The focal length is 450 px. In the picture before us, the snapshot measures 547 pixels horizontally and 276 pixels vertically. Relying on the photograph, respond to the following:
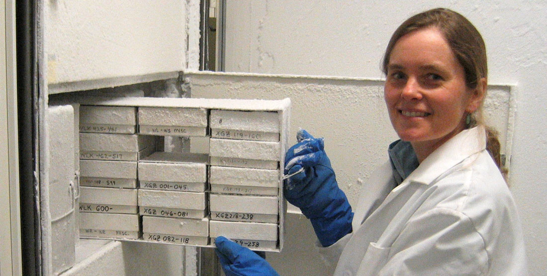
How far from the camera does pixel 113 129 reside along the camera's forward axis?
1152mm

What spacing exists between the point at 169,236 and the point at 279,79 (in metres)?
0.72

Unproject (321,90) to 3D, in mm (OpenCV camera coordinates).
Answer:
(173, -172, 1626)

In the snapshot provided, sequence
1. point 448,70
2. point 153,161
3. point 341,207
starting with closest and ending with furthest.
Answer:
point 448,70
point 153,161
point 341,207

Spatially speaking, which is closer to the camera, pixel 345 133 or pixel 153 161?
pixel 153 161

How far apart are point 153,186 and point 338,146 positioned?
735mm

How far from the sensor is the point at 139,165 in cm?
117

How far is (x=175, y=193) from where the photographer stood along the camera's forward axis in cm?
117

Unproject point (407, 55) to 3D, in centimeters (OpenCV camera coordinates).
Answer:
(30, -19, 102)

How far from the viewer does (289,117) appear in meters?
1.37

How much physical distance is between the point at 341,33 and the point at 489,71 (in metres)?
0.56

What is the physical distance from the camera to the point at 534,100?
1.61 meters

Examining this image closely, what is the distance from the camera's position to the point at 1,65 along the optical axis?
2.51 feet

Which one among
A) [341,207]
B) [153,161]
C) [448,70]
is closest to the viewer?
[448,70]

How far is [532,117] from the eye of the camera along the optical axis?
161 cm

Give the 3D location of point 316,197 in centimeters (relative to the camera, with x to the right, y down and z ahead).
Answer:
(13, 18, 134)

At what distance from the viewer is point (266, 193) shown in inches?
46.3

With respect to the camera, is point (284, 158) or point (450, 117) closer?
point (450, 117)

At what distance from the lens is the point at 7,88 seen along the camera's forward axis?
2.57 feet

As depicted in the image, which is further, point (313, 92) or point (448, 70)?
point (313, 92)

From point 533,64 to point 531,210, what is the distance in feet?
1.72

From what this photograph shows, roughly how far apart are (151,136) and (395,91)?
68 centimetres

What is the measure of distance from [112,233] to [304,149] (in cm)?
56
